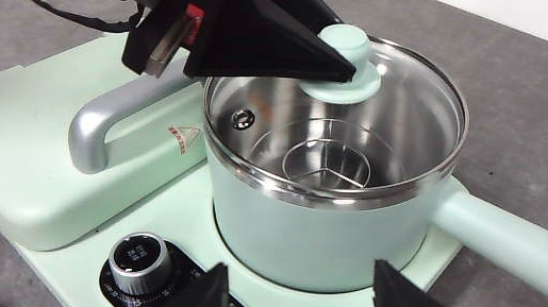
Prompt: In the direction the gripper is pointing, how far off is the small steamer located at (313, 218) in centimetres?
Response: 11 cm

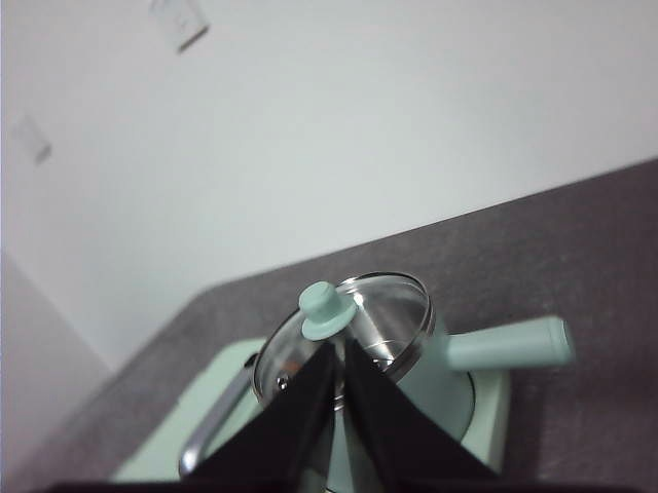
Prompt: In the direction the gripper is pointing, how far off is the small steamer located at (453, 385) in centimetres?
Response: 17 cm

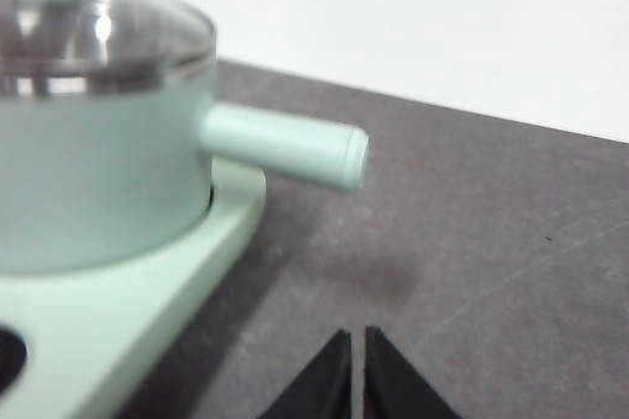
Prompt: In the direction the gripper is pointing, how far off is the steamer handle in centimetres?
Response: 15 cm

